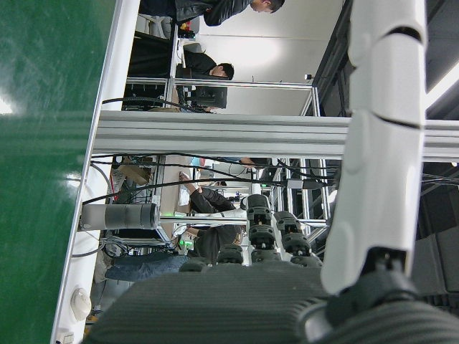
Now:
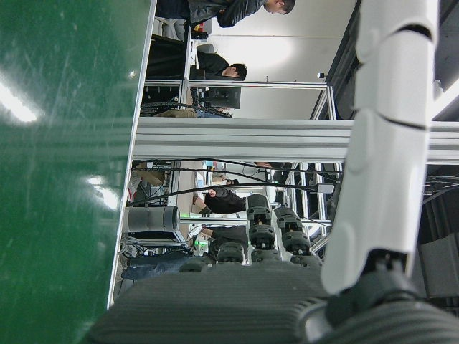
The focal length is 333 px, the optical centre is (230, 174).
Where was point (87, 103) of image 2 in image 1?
[45, 94]
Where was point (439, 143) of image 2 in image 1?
hidden
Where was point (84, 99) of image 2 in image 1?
[40, 91]
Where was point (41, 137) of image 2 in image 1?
out of view
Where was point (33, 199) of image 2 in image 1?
out of view
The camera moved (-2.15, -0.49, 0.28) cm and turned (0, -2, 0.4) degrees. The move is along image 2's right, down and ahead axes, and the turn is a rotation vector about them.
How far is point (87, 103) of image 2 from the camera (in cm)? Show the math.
Same point in image 1: (45, 94)
Lens distortion: small
Without the rotation = (45, 94) rotated by (0, 2, -0.4) degrees = (59, 97)
Shift in x = 59 − 87 = -28 px
Pixels from centre = 59 − 230 = -171 px
Depth = (focal length × move right − pixels from centre × move ahead) ÷ shift = (333 × (-2.15) − (-171) × 0.28) ÷ (-28) = (-715.95 − (-47.88)) ÷ (-28) = -668.07 ÷ (-28) = 23.9 cm
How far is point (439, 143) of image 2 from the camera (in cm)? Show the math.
Same point in image 1: hidden, so can't triangulate
Depth ≈ 50.3 cm
